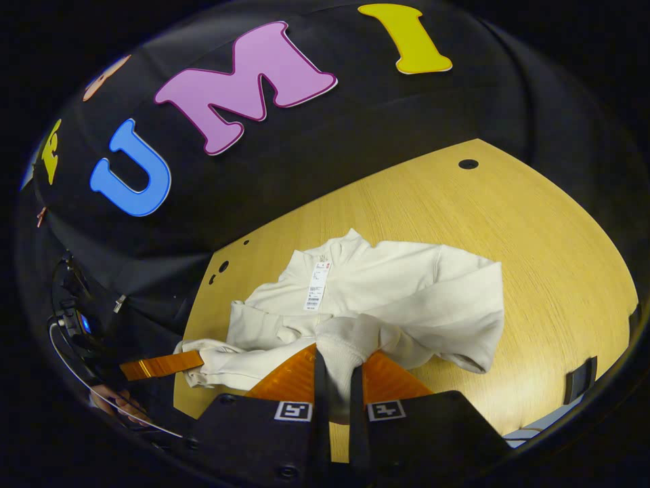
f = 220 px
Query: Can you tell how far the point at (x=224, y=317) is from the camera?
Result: 51.0 cm.
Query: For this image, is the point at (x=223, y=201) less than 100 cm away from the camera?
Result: Yes.
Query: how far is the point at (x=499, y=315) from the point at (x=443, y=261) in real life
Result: 13.6 cm.
